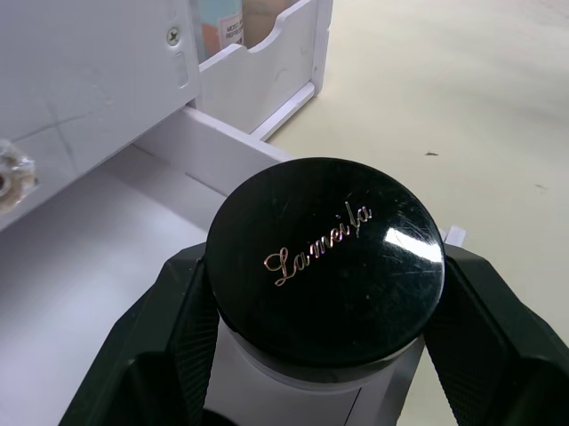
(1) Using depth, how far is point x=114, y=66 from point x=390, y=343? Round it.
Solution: 10 centimeters
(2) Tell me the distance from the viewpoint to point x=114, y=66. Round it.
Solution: 10 centimeters
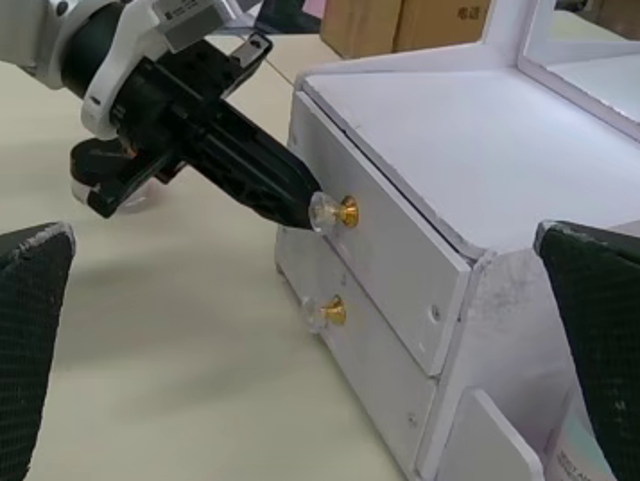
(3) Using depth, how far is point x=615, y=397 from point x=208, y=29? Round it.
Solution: 23 centimeters
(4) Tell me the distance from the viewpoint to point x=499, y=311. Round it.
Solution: 26 centimeters
